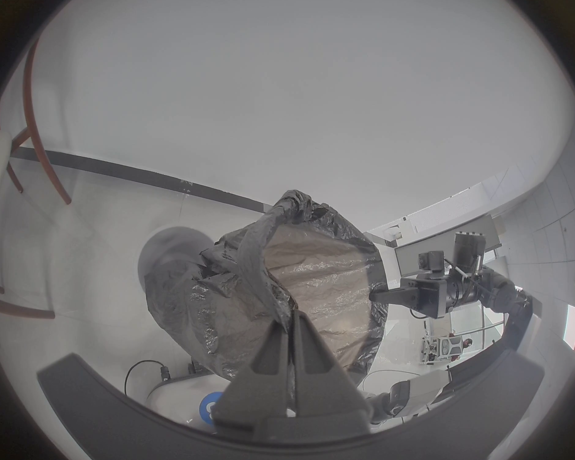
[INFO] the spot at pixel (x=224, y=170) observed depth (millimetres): 542
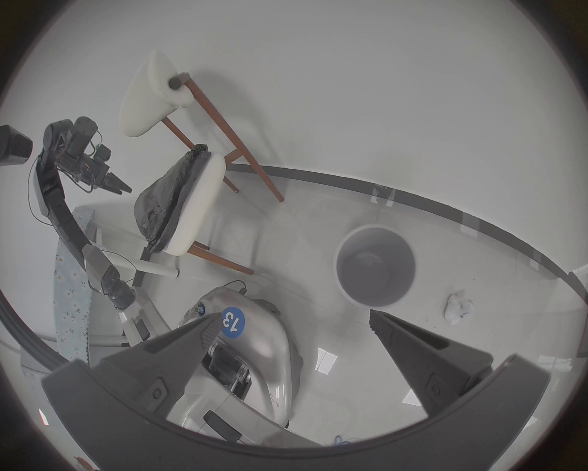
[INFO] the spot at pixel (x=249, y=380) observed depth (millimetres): 367
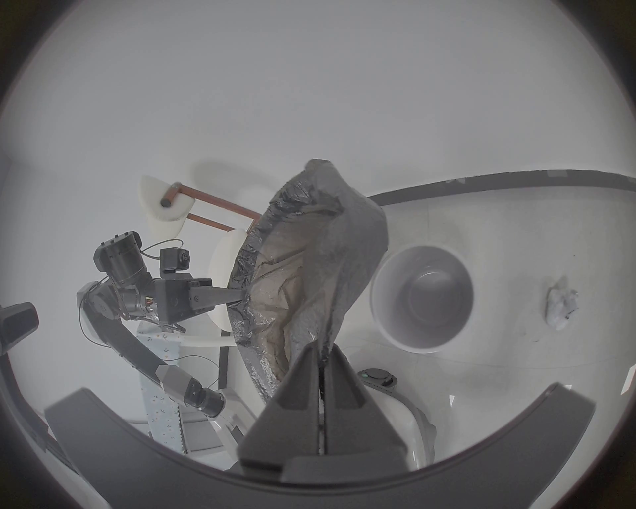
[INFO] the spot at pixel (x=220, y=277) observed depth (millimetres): 506
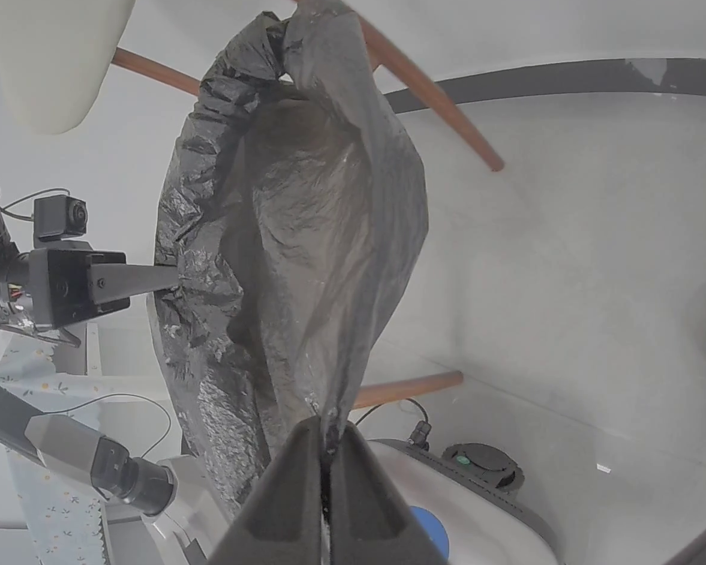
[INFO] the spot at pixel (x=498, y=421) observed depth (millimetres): 472
